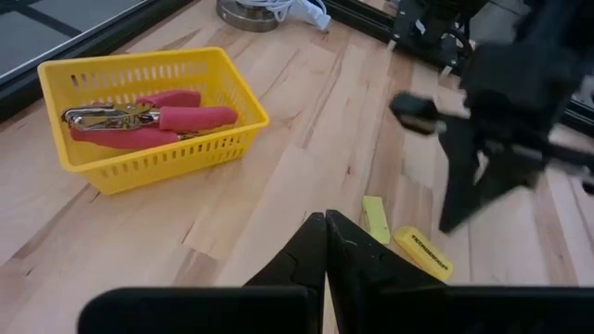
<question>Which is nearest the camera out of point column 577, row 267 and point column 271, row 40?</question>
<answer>point column 577, row 267</answer>
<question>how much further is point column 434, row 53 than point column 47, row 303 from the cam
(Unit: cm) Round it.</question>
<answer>32</answer>
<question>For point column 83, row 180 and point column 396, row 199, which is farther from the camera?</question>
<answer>point column 396, row 199</answer>
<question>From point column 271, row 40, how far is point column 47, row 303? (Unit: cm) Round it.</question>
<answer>40</answer>
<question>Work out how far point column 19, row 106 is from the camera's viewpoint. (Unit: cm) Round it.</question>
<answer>27</answer>
